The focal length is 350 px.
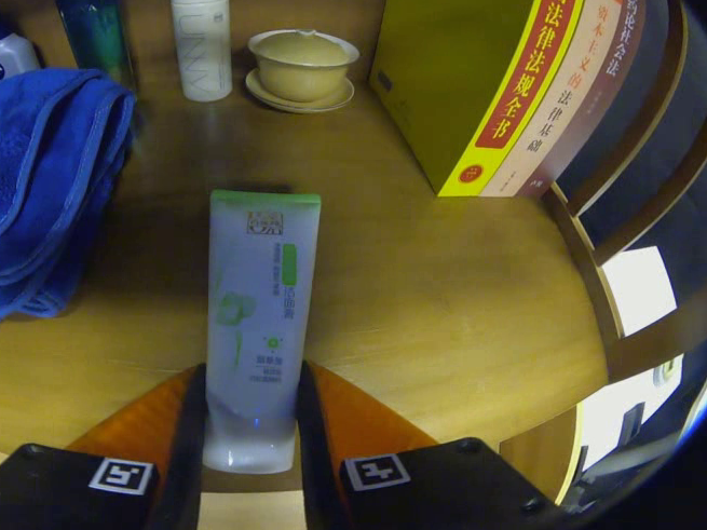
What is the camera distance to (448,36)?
17.9 centimetres

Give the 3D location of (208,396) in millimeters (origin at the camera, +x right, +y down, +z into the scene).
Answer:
(-49, 57, 113)

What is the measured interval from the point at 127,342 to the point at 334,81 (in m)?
0.242

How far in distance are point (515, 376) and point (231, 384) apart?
0.163 metres

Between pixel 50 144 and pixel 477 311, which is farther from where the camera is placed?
pixel 477 311

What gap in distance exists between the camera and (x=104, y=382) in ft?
0.415

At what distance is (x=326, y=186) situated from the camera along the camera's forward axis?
8.91 inches

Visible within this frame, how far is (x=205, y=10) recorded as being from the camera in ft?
0.565

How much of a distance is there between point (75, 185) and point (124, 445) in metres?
0.131

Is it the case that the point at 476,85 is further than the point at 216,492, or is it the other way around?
the point at 476,85

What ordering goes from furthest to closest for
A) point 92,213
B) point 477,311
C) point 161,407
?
point 477,311 → point 92,213 → point 161,407

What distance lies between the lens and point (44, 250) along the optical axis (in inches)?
4.29

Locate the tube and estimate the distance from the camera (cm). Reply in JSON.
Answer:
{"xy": [259, 317], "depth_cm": 11.7}

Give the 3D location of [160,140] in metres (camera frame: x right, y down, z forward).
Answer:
(-0.137, -0.104, 0.214)

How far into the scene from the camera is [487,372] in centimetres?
18.6

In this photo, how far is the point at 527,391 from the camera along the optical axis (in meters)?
0.186

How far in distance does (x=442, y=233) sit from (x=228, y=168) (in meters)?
0.150

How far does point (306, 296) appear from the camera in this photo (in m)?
0.121
